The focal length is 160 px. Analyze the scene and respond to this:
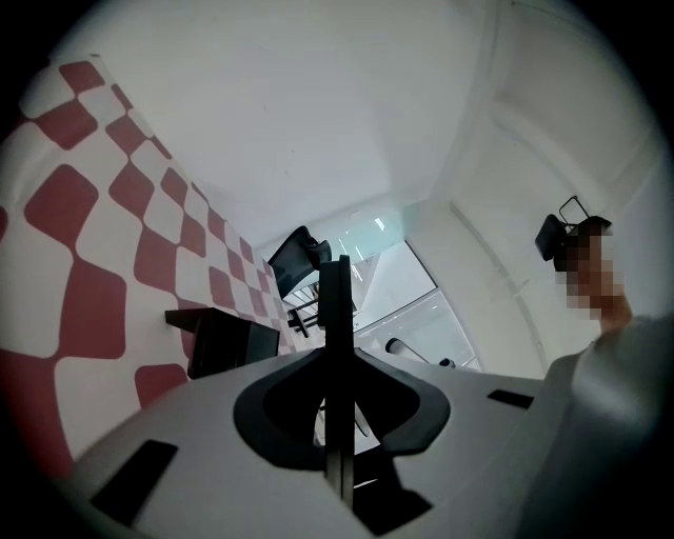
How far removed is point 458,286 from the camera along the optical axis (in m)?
1.95

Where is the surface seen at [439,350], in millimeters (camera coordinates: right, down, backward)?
(1392, 1085, -1839)

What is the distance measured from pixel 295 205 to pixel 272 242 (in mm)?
403

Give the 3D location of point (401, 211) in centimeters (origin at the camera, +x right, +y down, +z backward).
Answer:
(73.2, -69.8, -170.0)

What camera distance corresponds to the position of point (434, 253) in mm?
2132

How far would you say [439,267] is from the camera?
2.06m

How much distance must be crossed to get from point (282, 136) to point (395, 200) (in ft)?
3.99

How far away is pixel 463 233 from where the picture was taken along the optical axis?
216.9cm

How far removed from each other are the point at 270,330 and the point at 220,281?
0.17 m

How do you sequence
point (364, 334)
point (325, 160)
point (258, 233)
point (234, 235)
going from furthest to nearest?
1. point (364, 334)
2. point (258, 233)
3. point (325, 160)
4. point (234, 235)

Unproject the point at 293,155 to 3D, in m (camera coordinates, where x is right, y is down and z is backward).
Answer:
(-0.255, -0.659, -0.766)

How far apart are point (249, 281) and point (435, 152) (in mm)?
1766

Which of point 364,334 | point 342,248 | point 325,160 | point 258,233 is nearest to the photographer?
point 325,160

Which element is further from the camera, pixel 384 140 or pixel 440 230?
pixel 440 230

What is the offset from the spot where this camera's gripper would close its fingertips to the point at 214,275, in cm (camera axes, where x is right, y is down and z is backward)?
(-24.3, -4.6, -14.7)

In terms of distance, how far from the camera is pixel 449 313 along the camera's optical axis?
1945mm

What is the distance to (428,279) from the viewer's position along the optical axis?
2.13m

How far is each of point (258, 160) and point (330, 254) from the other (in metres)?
0.75

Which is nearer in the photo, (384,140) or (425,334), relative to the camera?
(384,140)

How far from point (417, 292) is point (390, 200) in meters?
1.41

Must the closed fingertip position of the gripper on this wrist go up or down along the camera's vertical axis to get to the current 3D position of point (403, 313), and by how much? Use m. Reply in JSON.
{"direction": "down", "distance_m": 0.523}

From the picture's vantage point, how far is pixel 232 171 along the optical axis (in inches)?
26.59

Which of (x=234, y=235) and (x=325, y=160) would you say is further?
(x=325, y=160)

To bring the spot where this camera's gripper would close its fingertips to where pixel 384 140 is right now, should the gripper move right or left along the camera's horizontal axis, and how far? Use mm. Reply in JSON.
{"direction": "right", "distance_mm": 313}

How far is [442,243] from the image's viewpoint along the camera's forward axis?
7.074 ft

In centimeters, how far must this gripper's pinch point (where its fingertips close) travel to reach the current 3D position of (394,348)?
12.5

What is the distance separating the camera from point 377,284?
274.0cm
